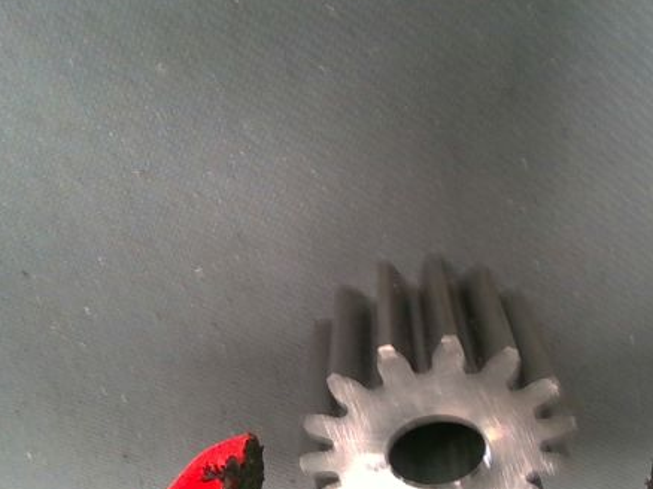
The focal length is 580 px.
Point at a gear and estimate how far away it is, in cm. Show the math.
Location: (434, 440)
Opposite edges: (328, 376), (564, 438)
Apparent size = √((564 − 328)² + (438 − 376)²) = 244 px
Real size ≈ 3.4 cm
Depth = focal length × real size / apparent size = 580 × 3.4 / 244 = 8.1 cm
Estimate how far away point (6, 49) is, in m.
0.074
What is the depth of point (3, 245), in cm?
8.9
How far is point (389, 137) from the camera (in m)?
0.084
